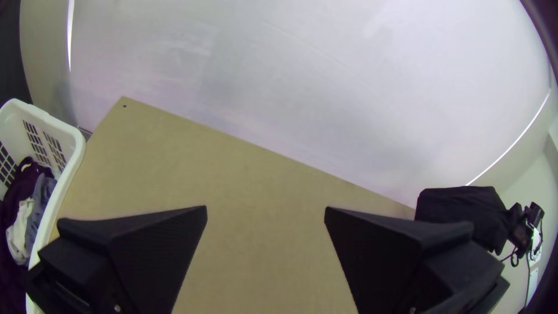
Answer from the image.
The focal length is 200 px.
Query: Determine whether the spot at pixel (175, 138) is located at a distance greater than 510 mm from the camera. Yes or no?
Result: no
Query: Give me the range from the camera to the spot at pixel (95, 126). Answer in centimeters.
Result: 56.8 cm
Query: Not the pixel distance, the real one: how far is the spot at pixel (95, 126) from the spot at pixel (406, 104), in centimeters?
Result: 106.2 cm
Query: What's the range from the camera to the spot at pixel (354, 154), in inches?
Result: 23.6 in
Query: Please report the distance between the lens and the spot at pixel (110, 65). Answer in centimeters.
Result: 39.2 cm
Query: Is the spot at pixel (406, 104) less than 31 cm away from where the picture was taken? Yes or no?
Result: no
